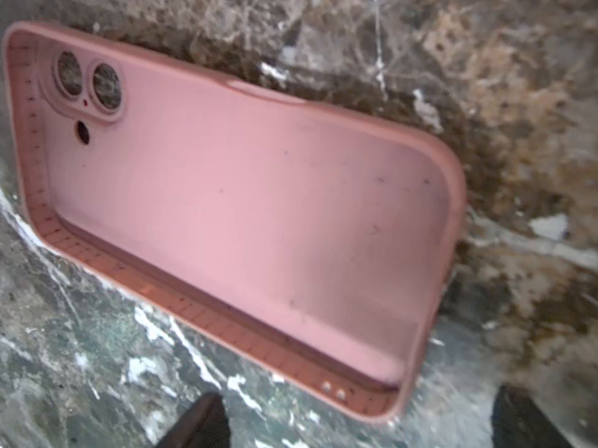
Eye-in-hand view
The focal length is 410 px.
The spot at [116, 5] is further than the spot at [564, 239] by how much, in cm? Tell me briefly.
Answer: Roughly 4.6 cm.
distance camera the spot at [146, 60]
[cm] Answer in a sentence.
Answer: Its depth is about 11.7 cm.
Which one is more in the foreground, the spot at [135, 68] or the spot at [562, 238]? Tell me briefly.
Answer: the spot at [562, 238]
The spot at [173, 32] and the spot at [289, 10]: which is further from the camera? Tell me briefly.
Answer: the spot at [173, 32]
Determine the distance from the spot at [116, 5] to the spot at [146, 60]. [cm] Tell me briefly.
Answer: Around 2.5 cm.
